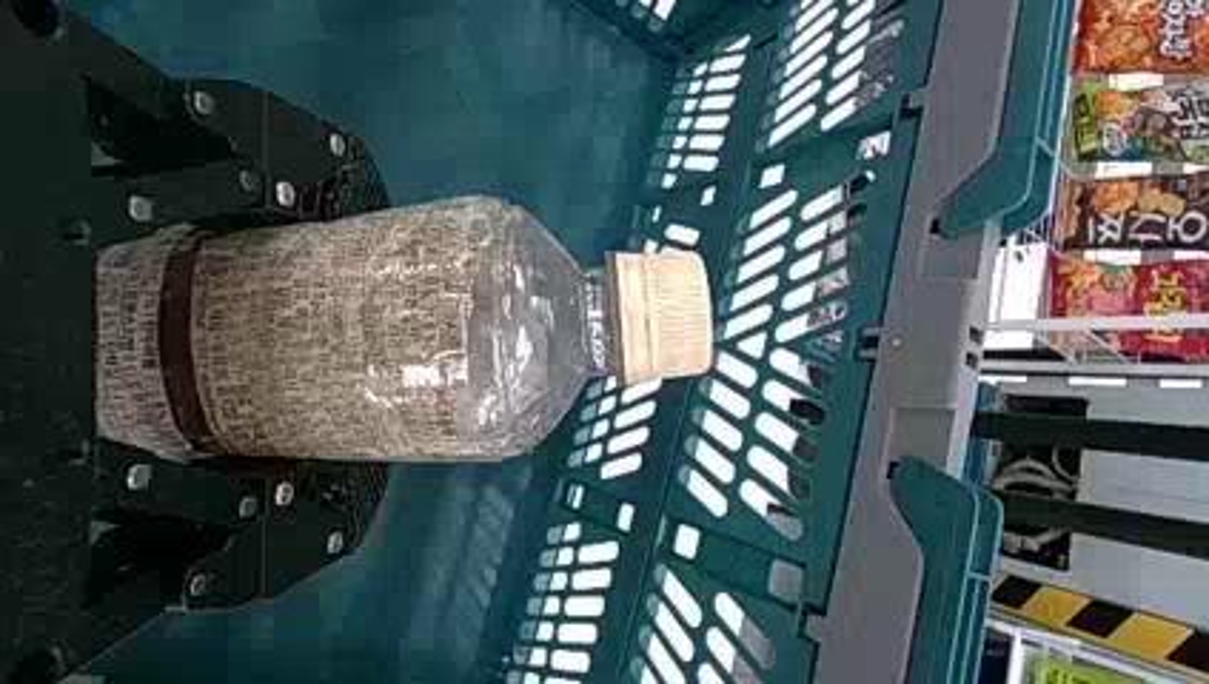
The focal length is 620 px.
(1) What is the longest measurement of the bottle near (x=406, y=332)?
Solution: 13.0 cm
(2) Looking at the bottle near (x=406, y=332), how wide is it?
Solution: 6.0 cm
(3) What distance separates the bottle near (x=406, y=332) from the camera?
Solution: 13.1 cm
